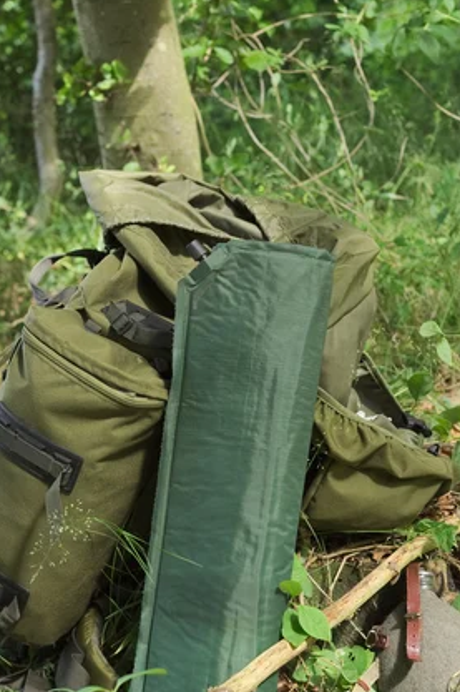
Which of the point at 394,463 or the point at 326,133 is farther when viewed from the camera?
the point at 326,133

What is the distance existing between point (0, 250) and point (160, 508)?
9.30 feet

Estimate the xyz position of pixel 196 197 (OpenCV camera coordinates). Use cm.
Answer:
(-8, -37, 244)

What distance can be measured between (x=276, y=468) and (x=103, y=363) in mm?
412

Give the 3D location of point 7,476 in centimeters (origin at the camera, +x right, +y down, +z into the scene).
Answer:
(-48, 28, 210)

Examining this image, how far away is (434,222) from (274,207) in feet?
4.55

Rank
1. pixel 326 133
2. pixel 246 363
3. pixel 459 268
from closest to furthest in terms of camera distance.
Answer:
pixel 246 363, pixel 459 268, pixel 326 133

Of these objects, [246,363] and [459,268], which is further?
[459,268]

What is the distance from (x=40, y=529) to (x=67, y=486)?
13cm

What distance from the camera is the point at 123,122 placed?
11.8ft

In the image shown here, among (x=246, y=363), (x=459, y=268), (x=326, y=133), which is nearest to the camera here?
(x=246, y=363)

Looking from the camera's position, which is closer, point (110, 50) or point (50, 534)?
point (50, 534)

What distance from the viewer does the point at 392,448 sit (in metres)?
2.09

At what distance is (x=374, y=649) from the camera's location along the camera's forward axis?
2.14 m

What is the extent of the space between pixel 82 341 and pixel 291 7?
4.44 m

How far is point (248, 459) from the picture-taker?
1.90 metres

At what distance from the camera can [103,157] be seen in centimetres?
368

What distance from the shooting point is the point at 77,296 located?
2.15 metres

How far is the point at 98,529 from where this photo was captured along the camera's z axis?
6.75 ft

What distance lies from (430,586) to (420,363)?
2.91 feet

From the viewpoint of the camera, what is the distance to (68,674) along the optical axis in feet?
6.99

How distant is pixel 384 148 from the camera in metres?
4.38

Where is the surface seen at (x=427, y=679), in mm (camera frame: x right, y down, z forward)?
(417, 703, 2044)
